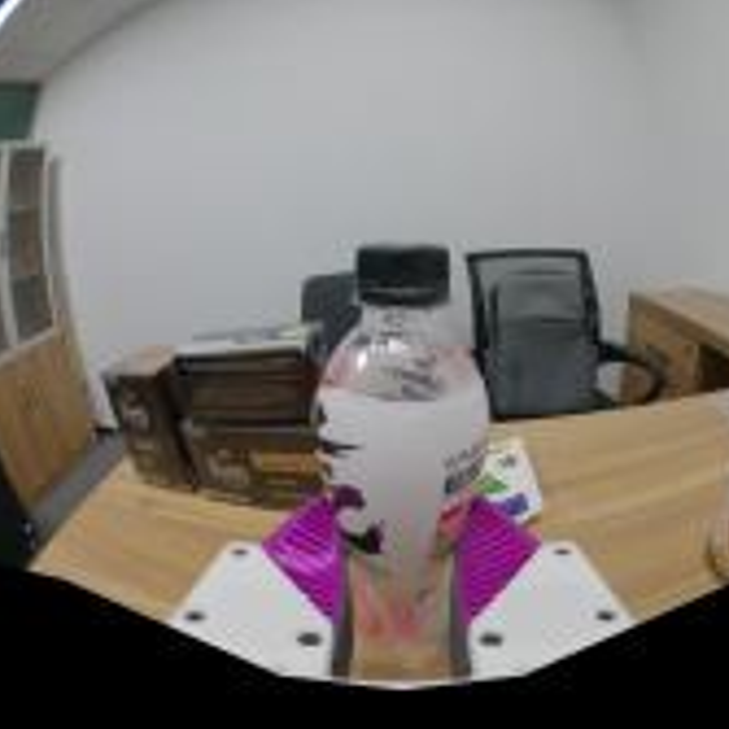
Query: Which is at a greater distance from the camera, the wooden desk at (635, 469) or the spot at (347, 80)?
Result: The spot at (347, 80).
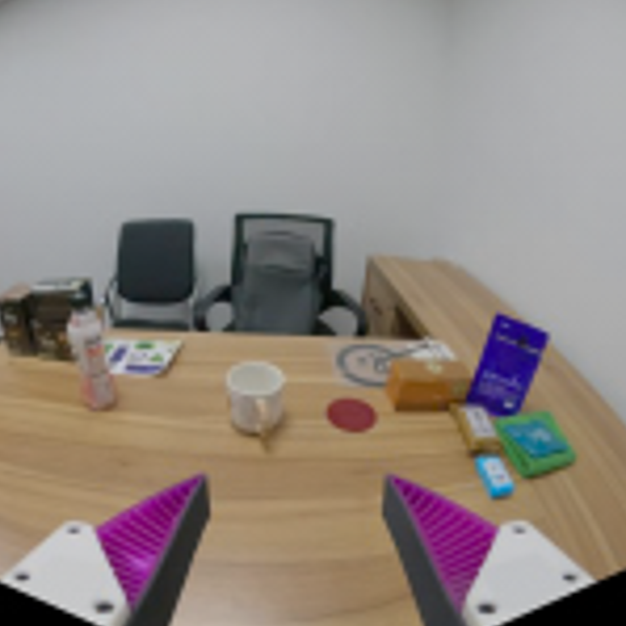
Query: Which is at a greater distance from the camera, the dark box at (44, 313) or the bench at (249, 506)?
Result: The dark box.
